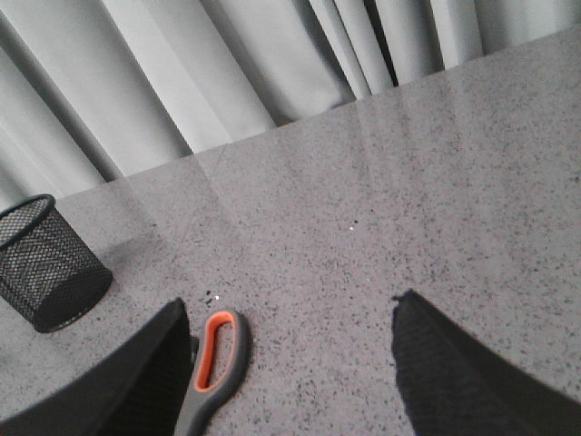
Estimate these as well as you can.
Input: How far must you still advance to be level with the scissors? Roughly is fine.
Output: about 110 mm
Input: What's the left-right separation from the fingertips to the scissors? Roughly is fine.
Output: left by 53 mm
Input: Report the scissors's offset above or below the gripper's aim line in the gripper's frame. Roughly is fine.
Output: down by 128 mm
